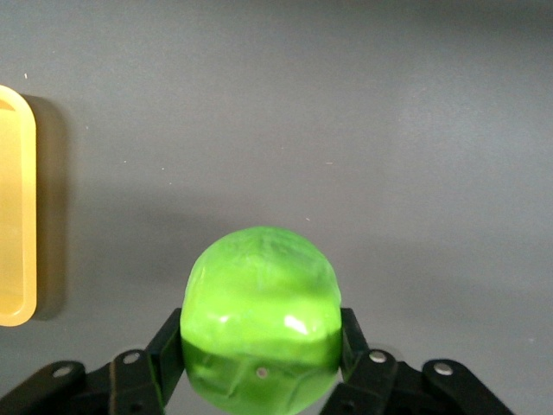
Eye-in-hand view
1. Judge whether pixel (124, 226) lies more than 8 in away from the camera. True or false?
true
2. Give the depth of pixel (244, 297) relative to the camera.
118 mm
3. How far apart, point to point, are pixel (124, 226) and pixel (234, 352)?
304 mm
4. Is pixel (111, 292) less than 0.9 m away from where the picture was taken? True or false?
true
